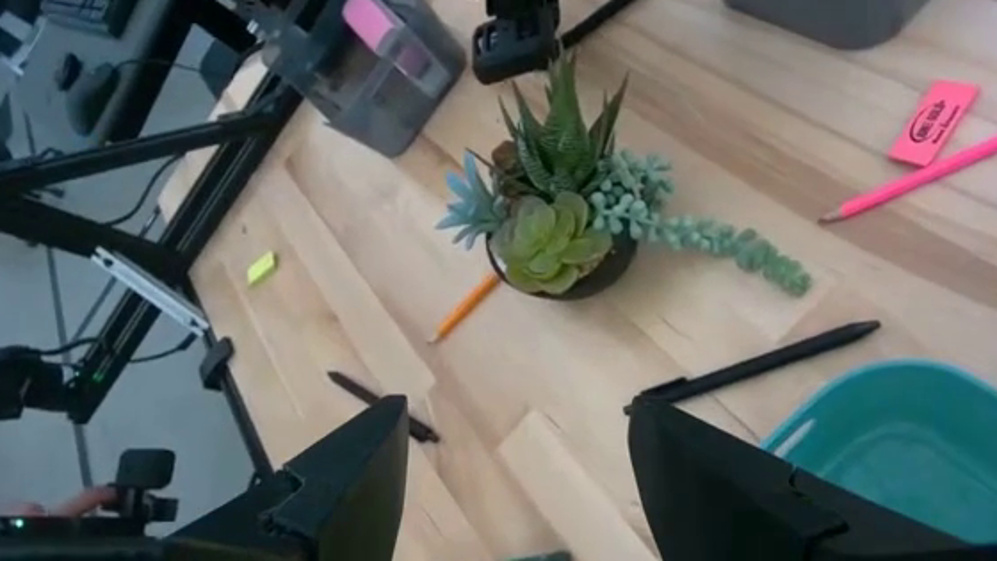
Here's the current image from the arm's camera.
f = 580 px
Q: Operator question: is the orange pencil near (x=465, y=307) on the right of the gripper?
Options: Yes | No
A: No
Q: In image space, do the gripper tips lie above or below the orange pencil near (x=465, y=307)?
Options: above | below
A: below
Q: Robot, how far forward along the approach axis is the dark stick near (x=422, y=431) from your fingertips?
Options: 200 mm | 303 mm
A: 303 mm
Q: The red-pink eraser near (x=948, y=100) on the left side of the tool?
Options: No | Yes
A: No
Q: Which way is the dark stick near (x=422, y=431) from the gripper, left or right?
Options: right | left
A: left
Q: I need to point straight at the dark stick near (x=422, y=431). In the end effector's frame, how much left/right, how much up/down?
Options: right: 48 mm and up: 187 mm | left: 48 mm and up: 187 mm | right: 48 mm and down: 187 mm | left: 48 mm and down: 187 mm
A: left: 48 mm and down: 187 mm
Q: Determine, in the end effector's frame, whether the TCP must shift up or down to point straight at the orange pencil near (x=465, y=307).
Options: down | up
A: down
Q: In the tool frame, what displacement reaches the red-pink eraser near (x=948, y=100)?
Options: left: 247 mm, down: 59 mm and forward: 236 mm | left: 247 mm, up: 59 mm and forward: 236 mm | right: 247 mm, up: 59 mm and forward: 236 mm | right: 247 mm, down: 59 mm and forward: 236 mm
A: right: 247 mm, up: 59 mm and forward: 236 mm
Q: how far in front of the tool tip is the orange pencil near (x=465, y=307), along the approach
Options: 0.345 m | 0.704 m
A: 0.345 m
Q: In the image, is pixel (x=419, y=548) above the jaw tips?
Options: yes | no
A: no
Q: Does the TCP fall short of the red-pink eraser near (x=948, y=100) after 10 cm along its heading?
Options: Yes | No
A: Yes
